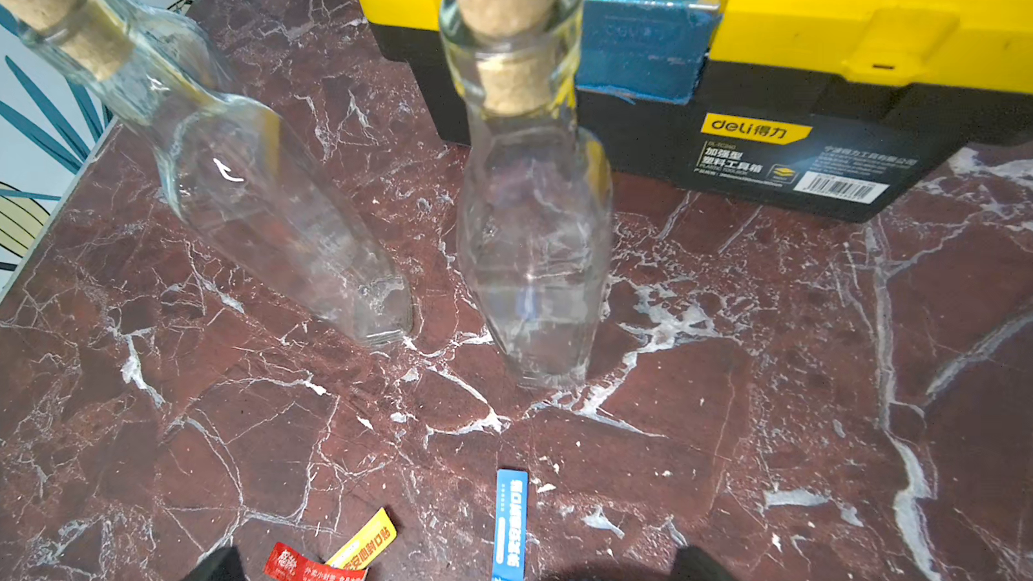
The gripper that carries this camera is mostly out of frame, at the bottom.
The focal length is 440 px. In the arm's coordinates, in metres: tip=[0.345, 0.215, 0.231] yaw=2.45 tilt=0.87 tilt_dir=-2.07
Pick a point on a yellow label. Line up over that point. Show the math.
Yellow label: pixel (732, 126)
Spot straight below the gripper: (523, 532)
Gap right in the picture: about 0.142 m
Gap up in the picture: about 0.215 m
Picture right, in the arm's axes = (cos(yaw), sin(yaw)) = (cos(2.45), sin(2.45)) = (-0.770, 0.638)
Picture up, in the arm's axes = (-sin(yaw), cos(yaw)) = (-0.638, -0.770)
Move = gap right * picture right + gap up * picture up = 0.142 * (-0.770, 0.638) + 0.215 * (-0.638, -0.770) = (-0.247, -0.075) m
New position = tip + move = (0.345, 0.215) + (-0.247, -0.075) = (0.098, 0.140) m
Length of the move = sqrt((-0.247)^2 + (-0.075)^2) = 0.258 m
Lined up before moving (within 0.02 m)? 0.258 >= 0.02, so no
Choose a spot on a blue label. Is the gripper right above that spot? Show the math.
Blue label: pixel (513, 481)
Spot straight below the gripper: (523, 532)
Gap right in the picture: about -0.005 m
Gap up in the picture: about 0.030 m
Picture right, in the arm's axes = (cos(yaw), sin(yaw)) = (cos(2.45), sin(2.45)) = (-0.770, 0.638)
Picture up, in the arm's axes = (-sin(yaw), cos(yaw)) = (-0.638, -0.770)
Move = gap right * picture right + gap up * picture up = -0.005 * (-0.770, 0.638) + 0.030 * (-0.638, -0.770) = (-0.015, -0.026) m
New position = tip + move = (0.345, 0.215) + (-0.015, -0.026) = (0.330, 0.189) m
Length of the move = sqrt((-0.015)^2 + (-0.026)^2) = 0.030 m
Lined up (within 0.02 m)? 0.030 >= 0.02, so no
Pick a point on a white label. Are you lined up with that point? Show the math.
White label: pixel (858, 190)
Spot straight below the gripper: (523, 532)
Gap right in the picture: about 0.219 m
Gap up in the picture: about 0.186 m
Picture right, in the arm's axes = (cos(yaw), sin(yaw)) = (cos(2.45), sin(2.45)) = (-0.770, 0.638)
Picture up, in the arm's axes = (-sin(yaw), cos(yaw)) = (-0.638, -0.770)
Move = gap right * picture right + gap up * picture up = 0.219 * (-0.770, 0.638) + 0.186 * (-0.638, -0.770) = (-0.287, -0.003) m
New position = tip + move = (0.345, 0.215) + (-0.287, -0.003) = (0.058, 0.212) m
Length of the move = sqrt((-0.287)^2 + (-0.003)^2) = 0.287 m
Lined up (within 0.02 m)? 0.287 >= 0.02, so no
